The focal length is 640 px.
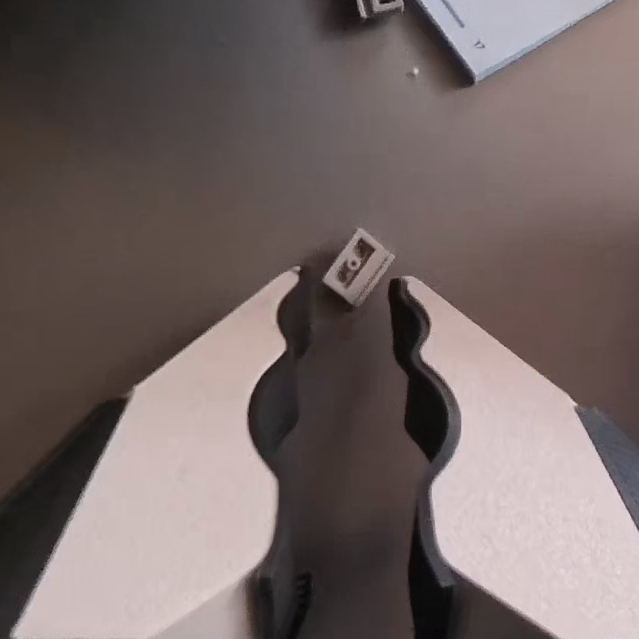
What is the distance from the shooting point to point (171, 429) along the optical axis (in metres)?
0.091

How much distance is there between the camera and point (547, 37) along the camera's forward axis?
17.1cm

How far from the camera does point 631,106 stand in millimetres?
168

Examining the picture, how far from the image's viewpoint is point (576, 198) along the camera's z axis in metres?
0.164

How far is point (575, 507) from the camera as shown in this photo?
0.077m

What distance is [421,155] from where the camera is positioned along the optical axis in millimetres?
167

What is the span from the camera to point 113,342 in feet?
0.520

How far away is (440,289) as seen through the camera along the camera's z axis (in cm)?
16.0

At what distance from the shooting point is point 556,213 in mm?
163
